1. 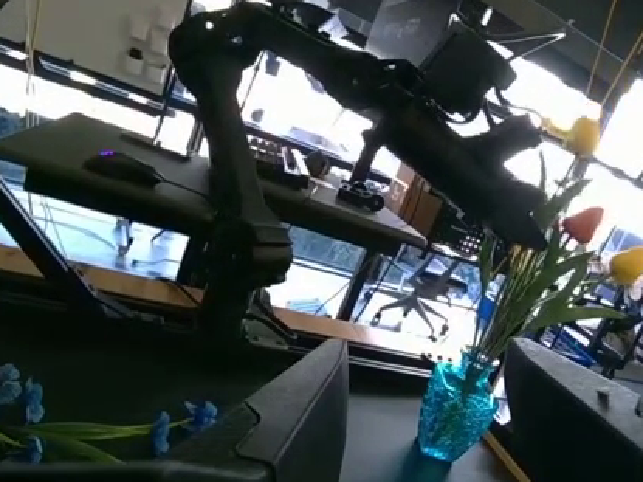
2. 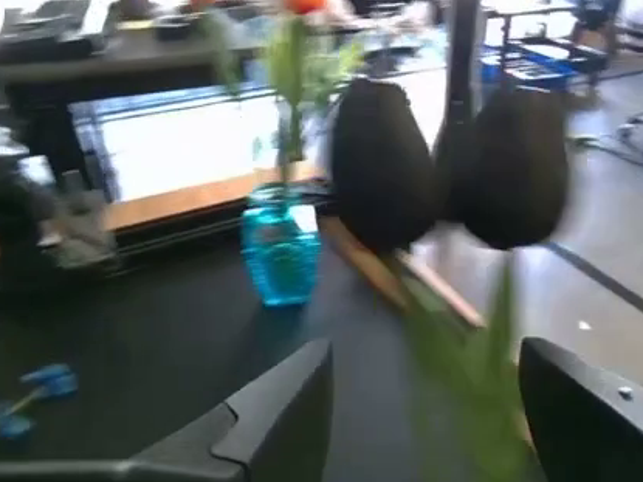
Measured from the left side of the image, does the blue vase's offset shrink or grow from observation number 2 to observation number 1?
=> grow
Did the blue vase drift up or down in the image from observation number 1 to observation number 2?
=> up
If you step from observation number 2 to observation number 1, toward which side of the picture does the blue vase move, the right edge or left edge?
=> right edge
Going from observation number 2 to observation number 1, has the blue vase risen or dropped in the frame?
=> dropped
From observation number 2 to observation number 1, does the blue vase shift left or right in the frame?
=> right
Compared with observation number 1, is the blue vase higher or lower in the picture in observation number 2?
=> higher
